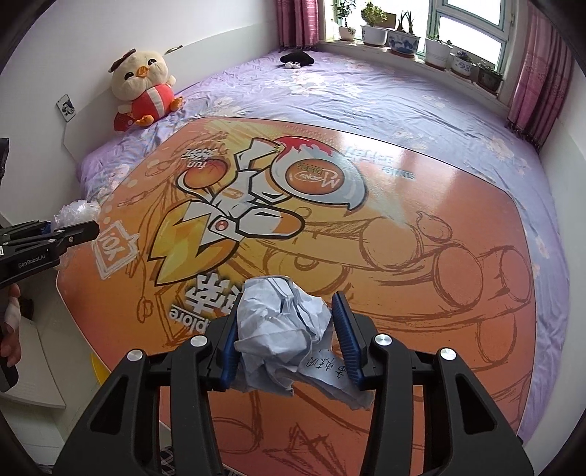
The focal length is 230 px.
How far does pixel (x=325, y=421) lie from the point of view of this shot? A rough figure will do.
112 mm
Which is the more faraway one, pixel (x=215, y=310) or pixel (x=385, y=70)?
pixel (x=385, y=70)
Pixel (x=250, y=307) closer than 200 mm to the lens?
yes
Pixel (x=215, y=310) and pixel (x=385, y=70): distance? A rough figure will do.
1680 mm
Find the distance between pixel (x=169, y=67) and pixel (x=332, y=361). A rough figure will do.
1579 mm
Of the two, pixel (x=332, y=361) and pixel (x=249, y=93), which is closest to the camera?
pixel (x=332, y=361)
How far is pixel (x=169, y=67) from where the picture was taken? A rough figure will do.
907 mm
